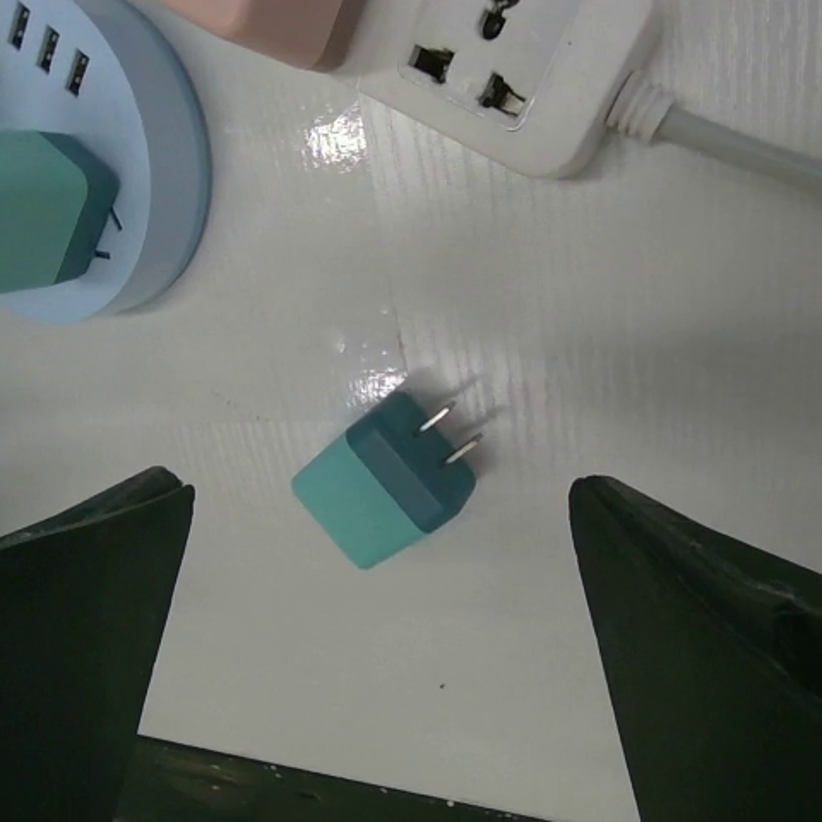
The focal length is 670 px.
If y counts upward from the bottom of the image, does max(y of the dusty pink USB plug at (300, 33), y of the teal plug at (391, 480)) equal the y of the dusty pink USB plug at (300, 33)?
yes
Suppose a pointer is wrongly resting on the round power strip instead of the teal plug at (391, 480). To fix it, should it slide right or left in the picture?
right
If the photo were a map with north at the top, would the teal plug at (391, 480) be north of the round power strip?
no
From the camera's view, which side of the teal plug at (391, 480) should I push, right or left, to slide it away from the round power strip?
left
